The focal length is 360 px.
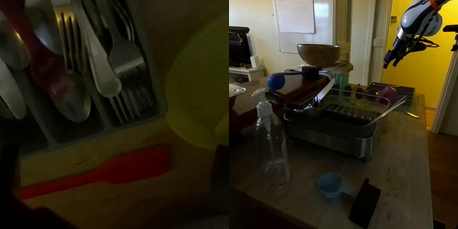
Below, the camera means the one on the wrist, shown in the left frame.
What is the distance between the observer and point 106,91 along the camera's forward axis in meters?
0.338

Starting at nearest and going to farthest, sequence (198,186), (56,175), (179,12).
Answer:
(179,12) < (56,175) < (198,186)

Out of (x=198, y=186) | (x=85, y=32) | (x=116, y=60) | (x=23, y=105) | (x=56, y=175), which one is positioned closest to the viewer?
(x=85, y=32)

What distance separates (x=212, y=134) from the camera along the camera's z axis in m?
0.453

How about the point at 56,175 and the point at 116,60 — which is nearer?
the point at 116,60

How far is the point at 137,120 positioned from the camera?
36.9 centimetres

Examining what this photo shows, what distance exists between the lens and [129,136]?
44.3 cm

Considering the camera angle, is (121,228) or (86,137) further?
(121,228)

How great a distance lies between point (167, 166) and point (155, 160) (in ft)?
0.067

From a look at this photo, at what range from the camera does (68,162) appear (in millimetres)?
465

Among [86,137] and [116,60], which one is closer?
[116,60]

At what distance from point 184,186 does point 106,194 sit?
0.107 m

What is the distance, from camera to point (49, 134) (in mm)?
364

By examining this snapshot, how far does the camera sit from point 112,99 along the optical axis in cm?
35.4

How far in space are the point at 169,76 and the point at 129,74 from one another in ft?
0.222

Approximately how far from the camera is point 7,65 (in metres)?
0.336

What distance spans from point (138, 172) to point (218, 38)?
0.661ft

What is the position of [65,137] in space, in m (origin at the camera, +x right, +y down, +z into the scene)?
(-0.053, 0.025, 0.381)

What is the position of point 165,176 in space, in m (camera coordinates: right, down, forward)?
(0.066, 0.084, 0.501)

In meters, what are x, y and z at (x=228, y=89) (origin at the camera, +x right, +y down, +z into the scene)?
(0.118, -0.027, 0.410)

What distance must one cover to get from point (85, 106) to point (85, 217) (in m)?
0.242

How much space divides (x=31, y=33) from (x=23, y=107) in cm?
9.1

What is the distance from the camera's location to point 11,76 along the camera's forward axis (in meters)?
0.345
